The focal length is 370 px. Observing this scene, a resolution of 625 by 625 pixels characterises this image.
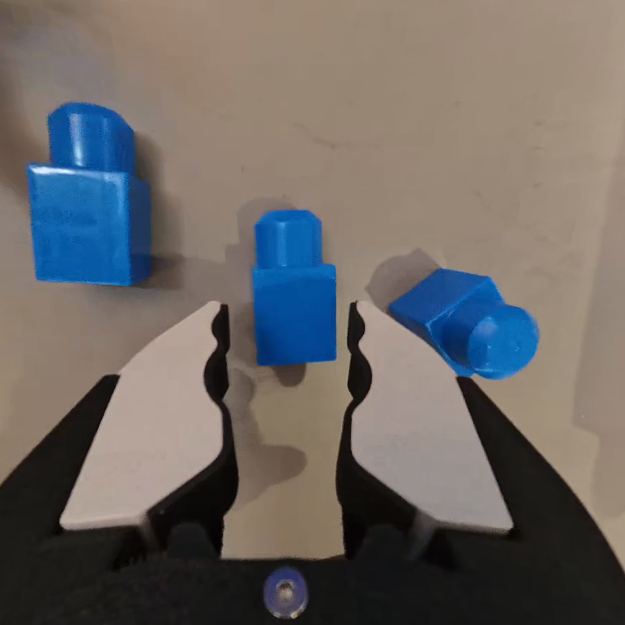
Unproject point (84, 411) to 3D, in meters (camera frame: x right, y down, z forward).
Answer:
(-0.050, 0.022, 0.077)

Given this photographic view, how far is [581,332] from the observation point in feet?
0.672

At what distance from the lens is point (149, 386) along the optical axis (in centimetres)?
8.5

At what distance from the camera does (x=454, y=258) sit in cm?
18.3

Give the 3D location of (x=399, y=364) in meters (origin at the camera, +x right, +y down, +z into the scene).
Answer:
(0.022, 0.014, 0.097)

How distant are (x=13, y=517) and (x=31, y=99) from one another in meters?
0.150

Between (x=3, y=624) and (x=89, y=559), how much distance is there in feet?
0.037

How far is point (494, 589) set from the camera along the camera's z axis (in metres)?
0.052

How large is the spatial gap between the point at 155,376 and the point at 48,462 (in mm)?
28

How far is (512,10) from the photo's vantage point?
0.541 feet

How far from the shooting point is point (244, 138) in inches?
6.11

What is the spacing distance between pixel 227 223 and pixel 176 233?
0.022 metres

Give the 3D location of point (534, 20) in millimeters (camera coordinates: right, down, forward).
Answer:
(90, -119, 167)

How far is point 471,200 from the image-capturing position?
0.179 metres

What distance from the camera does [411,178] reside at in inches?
6.75

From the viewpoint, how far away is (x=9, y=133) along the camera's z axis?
0.454ft

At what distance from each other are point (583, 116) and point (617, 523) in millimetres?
241
